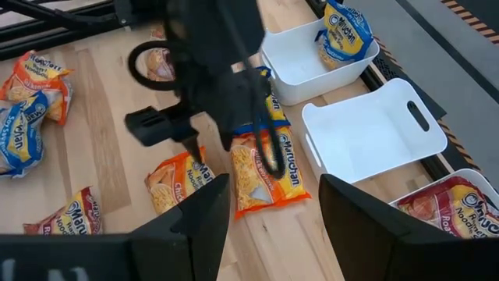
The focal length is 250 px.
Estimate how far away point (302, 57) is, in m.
0.541
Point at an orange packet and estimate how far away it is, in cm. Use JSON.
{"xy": [37, 75], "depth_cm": 45.2}
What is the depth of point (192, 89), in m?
0.273
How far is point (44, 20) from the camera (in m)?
0.519
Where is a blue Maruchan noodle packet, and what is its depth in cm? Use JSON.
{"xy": [21, 116], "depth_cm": 40.8}
